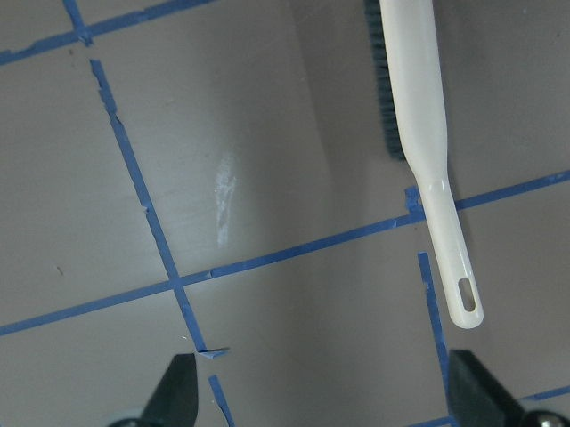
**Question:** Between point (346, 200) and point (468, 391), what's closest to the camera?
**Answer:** point (468, 391)

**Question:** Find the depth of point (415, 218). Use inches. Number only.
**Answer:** 15.6

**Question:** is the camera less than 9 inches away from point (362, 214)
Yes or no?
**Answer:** no

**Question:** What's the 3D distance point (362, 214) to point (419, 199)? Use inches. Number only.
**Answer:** 2.2

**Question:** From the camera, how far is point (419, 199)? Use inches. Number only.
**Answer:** 15.4

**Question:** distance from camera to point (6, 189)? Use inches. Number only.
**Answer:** 14.8

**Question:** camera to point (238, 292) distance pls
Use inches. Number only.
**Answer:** 16.2

